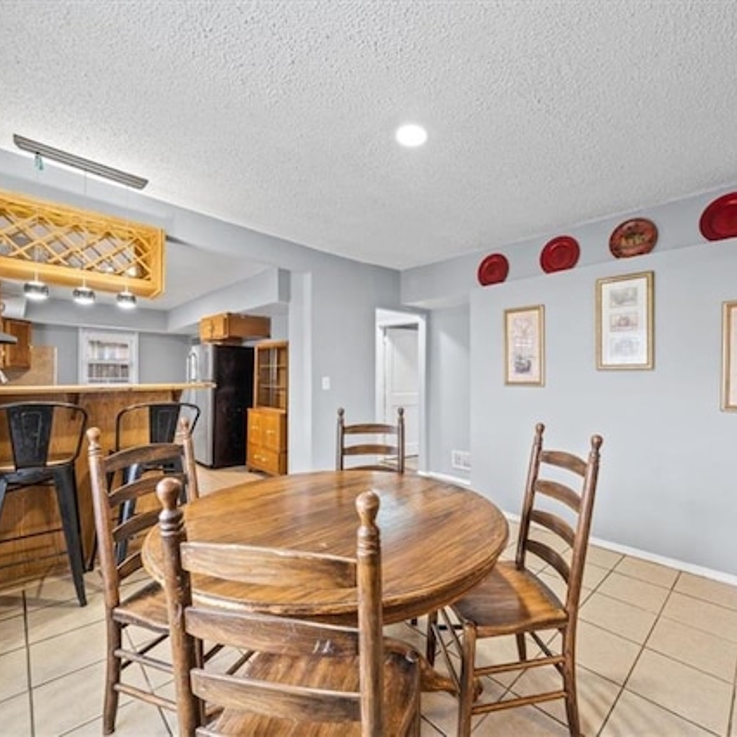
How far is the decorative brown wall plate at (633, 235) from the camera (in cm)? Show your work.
Endpoints: (608, 238), (658, 238)
True size ≈ 35.8 cm
Size in pixels = 658 − 608 = 50 px
Focal length ≈ 420 px
Distance from the camera = focal length × true size / size in pixels = 420 × 35.8 / 50 = 300.7 cm
